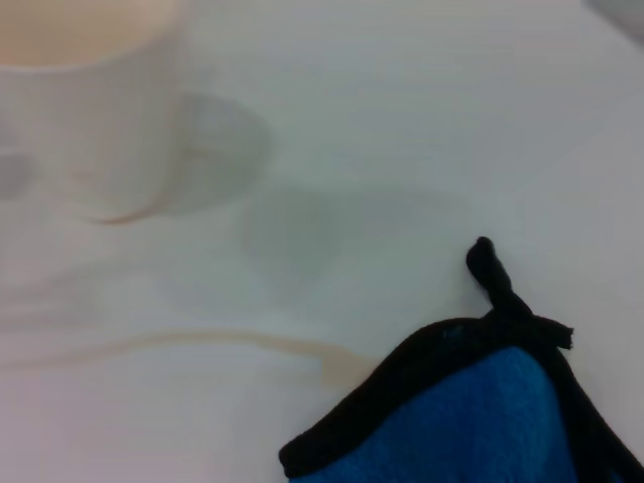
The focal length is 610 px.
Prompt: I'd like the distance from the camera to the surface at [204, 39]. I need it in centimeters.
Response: 27.8 cm

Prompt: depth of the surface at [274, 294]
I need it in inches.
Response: 8.1 in

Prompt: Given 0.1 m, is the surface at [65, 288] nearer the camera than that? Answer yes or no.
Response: no

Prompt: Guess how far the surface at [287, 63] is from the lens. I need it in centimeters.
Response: 27.1 cm

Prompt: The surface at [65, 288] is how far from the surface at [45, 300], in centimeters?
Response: 0.7 cm

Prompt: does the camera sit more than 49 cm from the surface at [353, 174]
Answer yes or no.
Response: no

